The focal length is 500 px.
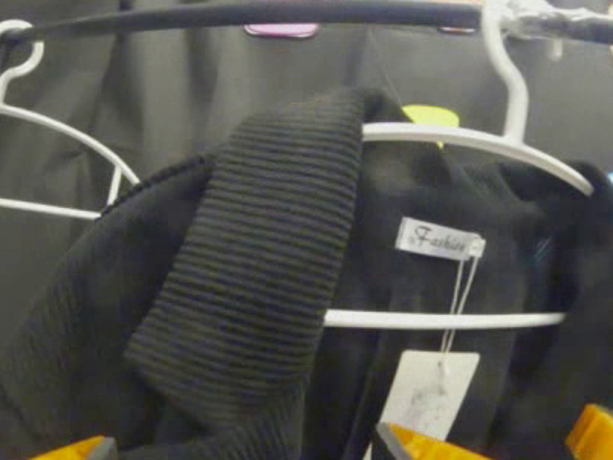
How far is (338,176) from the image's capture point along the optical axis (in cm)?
16.0

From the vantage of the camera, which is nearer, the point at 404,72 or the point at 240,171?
the point at 240,171

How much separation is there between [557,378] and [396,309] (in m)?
0.129

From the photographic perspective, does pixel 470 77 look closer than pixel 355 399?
No

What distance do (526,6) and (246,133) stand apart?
0.182 meters

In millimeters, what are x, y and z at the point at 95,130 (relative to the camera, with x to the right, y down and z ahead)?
(-495, -264, 1050)

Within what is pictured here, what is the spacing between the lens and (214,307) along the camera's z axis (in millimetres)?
145

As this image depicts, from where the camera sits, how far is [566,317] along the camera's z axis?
0.262m

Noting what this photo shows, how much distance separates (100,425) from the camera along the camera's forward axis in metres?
0.155

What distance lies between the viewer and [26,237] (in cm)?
90.7

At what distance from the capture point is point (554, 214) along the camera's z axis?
0.873ft

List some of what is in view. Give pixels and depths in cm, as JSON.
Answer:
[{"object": "black jacket", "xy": [242, 356], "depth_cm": 14.6}, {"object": "black rail", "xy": [242, 16], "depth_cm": 29.5}]

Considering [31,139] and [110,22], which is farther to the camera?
[31,139]

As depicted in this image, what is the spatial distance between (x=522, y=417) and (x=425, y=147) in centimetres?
20.3

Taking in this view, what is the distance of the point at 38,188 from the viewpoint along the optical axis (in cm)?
93.0

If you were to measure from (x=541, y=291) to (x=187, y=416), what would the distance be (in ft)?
0.742

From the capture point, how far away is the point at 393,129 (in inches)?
7.87

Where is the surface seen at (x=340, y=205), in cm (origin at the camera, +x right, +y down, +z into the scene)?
(1.1, -0.9, 15.9)
